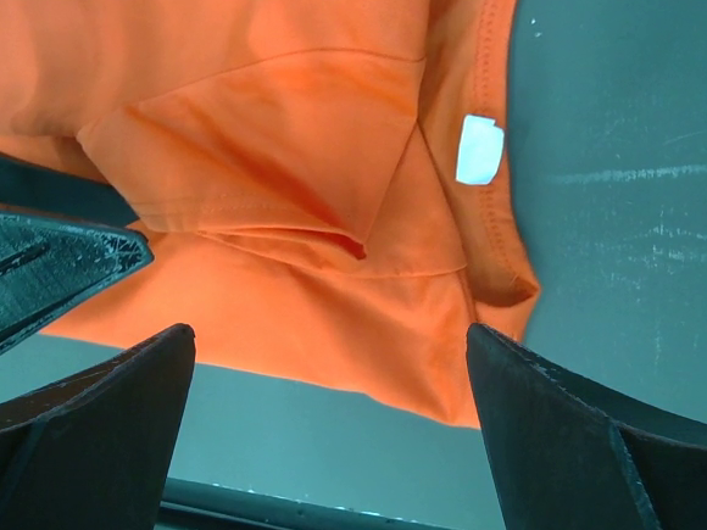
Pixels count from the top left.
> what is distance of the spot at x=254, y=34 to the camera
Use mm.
approximately 212 millimetres
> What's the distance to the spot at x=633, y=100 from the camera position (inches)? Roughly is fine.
approximately 7 inches
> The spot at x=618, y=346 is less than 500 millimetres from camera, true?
yep
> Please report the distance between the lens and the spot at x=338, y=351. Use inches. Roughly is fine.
approximately 9 inches
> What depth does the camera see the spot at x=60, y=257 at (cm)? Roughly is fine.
approximately 17 centimetres
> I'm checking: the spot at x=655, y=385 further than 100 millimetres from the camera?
yep
